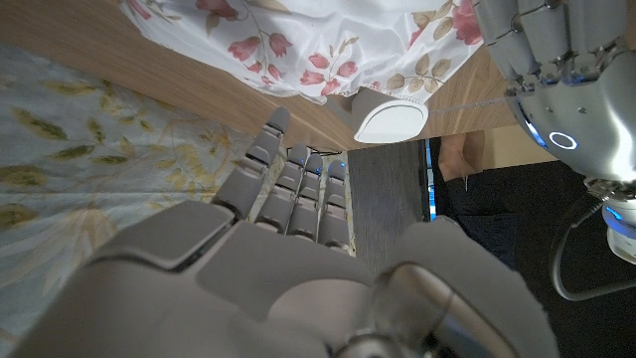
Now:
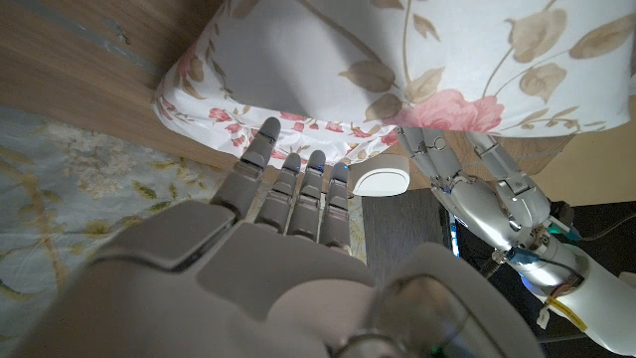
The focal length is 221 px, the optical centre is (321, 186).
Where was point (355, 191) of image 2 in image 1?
[358, 136]
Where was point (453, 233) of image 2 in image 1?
[431, 194]
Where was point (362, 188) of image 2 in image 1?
[367, 130]
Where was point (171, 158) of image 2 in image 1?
[87, 79]
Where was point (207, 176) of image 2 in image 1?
[152, 113]
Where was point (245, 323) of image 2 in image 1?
on the gripper
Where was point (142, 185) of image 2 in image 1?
[36, 117]
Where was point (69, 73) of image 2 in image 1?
out of view
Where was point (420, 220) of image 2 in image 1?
[399, 179]
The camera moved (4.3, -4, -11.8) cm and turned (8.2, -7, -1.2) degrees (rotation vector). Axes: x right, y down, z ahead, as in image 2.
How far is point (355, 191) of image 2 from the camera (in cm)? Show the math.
In image 1: (358, 136)
Lens distortion: small
Without the rotation = (358, 136) rotated by (-8.2, 7, 1.2) degrees = (386, 169)
Shift in x = 386 - 355 = 31 px
Pixels from centre = 386 - 321 = 65 px
Depth = (focal length * move right - pixels from centre * move ahead) / shift = (221 * 4.3 - 65 * (-11.8)) / 31 = (950.3 - (-767)) / 31 = 1717.3 / 31 = 55.4 cm
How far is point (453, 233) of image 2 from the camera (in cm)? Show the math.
In image 1: (431, 194)
Lens distortion: small
Without the rotation = (431, 194) rotated by (-8.2, 7, 1.2) degrees = (469, 231)
Shift in x = 469 - 453 = 16 px
Pixels from centre = 469 - 321 = 148 px
Depth = (focal length * move right - pixels from centre * move ahead) / shift = (221 * 4.3 - 148 * (-11.8)) / 16 = (950.3 - (-1746.4)) / 16 = 2696.7 / 16 = 168.5 cm
